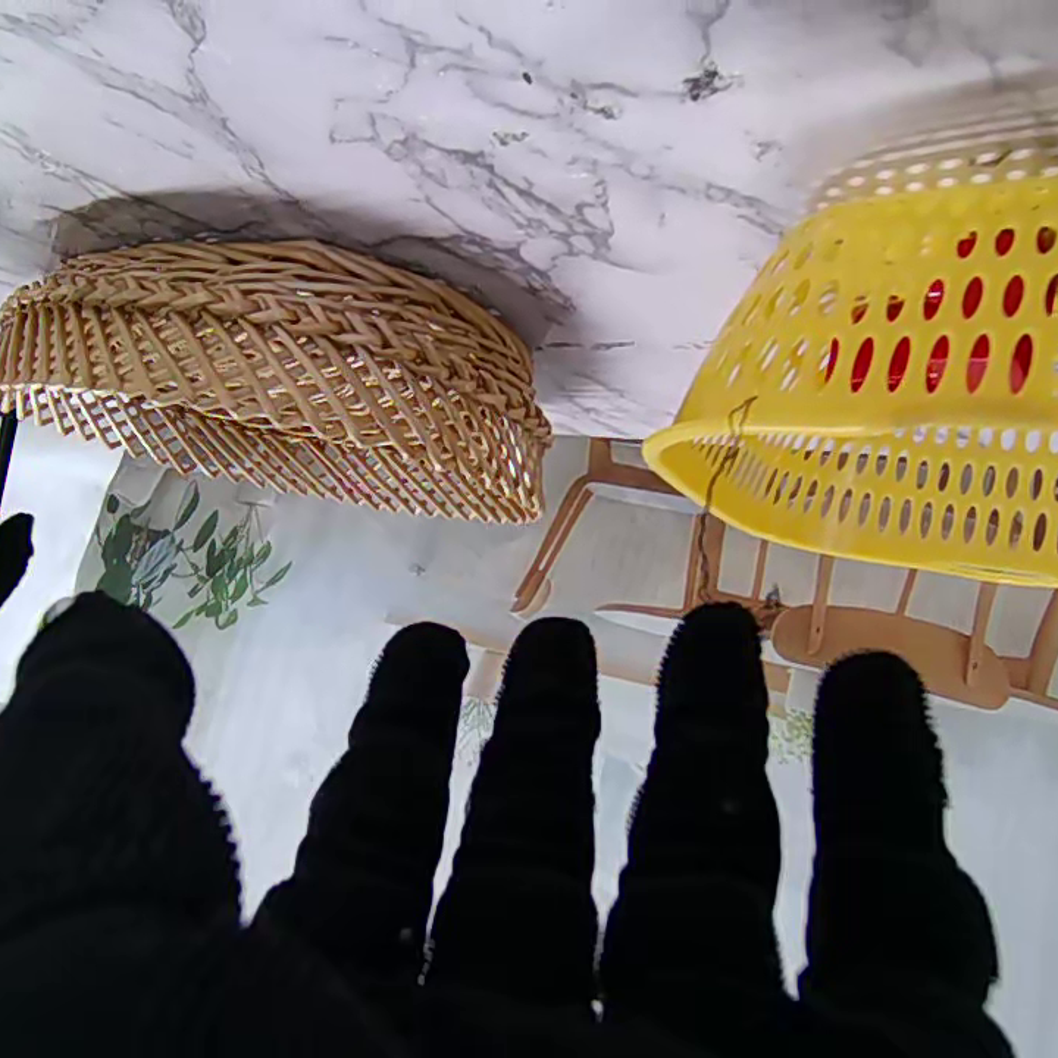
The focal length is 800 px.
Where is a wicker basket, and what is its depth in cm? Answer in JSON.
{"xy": [281, 365], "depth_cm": 27.3}
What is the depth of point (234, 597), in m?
0.96
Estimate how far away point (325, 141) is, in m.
0.23
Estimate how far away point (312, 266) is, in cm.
28.9
